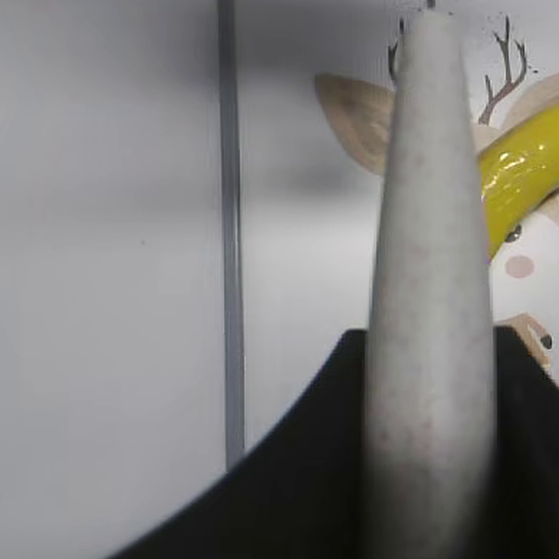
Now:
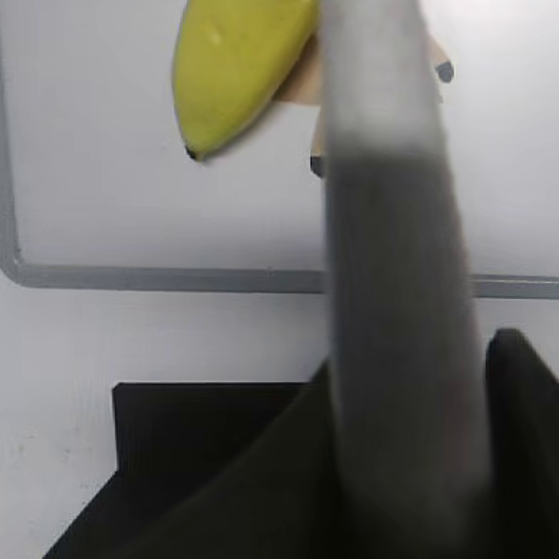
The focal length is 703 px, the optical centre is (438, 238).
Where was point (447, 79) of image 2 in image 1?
[549, 346]
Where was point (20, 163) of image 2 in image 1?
[250, 434]
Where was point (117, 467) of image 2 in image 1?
out of view
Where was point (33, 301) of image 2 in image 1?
hidden
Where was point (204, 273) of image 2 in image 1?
hidden
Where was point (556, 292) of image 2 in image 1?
out of view
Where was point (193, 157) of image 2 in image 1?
hidden
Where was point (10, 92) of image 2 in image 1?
[246, 382]
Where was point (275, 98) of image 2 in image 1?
hidden
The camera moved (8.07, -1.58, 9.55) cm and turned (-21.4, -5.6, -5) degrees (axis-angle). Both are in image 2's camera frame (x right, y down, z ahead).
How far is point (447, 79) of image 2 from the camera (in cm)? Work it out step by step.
Same point in image 1: (549, 346)
Lens distortion: small
Corrected for the turn = (549, 346) rotated by (21.4, 5.6, 5) degrees = (625, 92)
Disparity in x = 625 - 447 = 178 px
Pixels from centre = 625 - 438 = 187 px
Depth = (focal length * move right - pixels from centre * move ahead) / disparity = (703 * 8.07 - 187 * 9.55) / 178 = (5673.21 - 1785.85) / 178 = 3887.36 / 178 = 21.8 cm
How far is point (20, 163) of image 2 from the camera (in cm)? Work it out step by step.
Same point in image 1: (250, 434)
Lens distortion: small
Corrected for the turn = (250, 434) rotated by (21.4, 5.6, 5) degrees = (322, 152)
Disparity in x = 322 - 20 = 302 px
Pixels from centre = 322 - 438 = -116 px
Depth = (focal length * move right - pixels from centre * move ahead) / disparity = (703 * 8.07 - (-116) * 9.55) / 302 = (5673.21 - (-1107.8)) / 302 = 6781.01 / 302 = 22.5 cm
